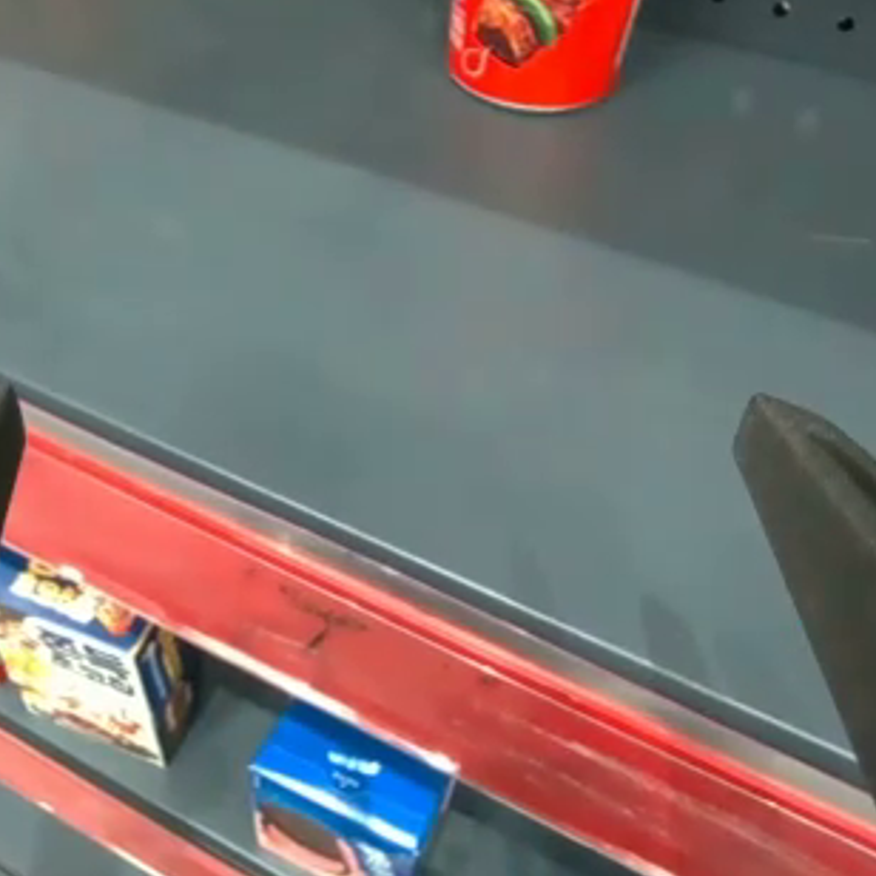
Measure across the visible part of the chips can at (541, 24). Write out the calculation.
Actual span ≈ 7.0 cm
Edges: (450, 24), (629, 24)
Apparent span = 629 - 450 = 179 px
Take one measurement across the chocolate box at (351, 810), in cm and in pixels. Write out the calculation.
Actual span ≈ 10.0 cm
Edges: (253, 760), (425, 848)
Apparent span = √((425 - 253)² + (848 - 760)²) = 193 px
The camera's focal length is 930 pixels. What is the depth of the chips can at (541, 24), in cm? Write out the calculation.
Depth = focal length · actual span / apparent span = 930 · 7.0 / 179 = 36.4 cm
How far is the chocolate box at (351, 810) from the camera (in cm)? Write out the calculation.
Depth = focal length · actual span / apparent span = 930 · 10.0 / 193 = 48.2 cm
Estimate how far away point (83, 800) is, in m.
0.620
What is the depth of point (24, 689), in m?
0.618
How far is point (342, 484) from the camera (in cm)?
26.9
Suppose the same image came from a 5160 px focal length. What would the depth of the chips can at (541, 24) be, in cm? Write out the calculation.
Depth = focal length · actual span / apparent span = 5160 · 7.0 / 179 = 201.8 cm
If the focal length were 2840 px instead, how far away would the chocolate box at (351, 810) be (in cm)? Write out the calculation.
Depth = focal length · actual span / apparent span = 2840 · 10.0 / 193 = 147.2 cm
